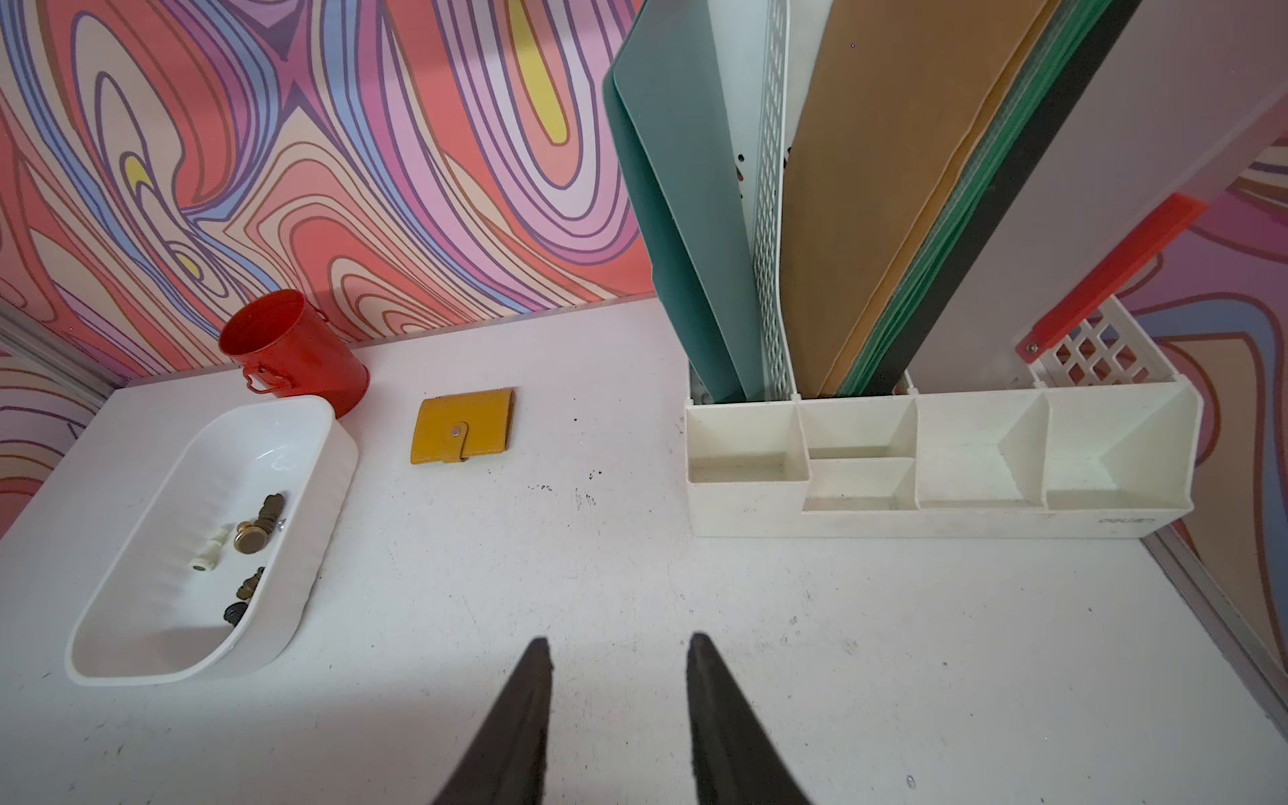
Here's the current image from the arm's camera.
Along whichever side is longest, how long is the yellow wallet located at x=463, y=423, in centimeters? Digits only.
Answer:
10.8
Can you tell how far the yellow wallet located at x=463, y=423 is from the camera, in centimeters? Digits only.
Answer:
48.2
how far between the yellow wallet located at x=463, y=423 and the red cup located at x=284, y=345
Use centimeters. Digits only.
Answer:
19.7
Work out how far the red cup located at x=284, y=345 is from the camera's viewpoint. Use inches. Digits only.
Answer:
18.4
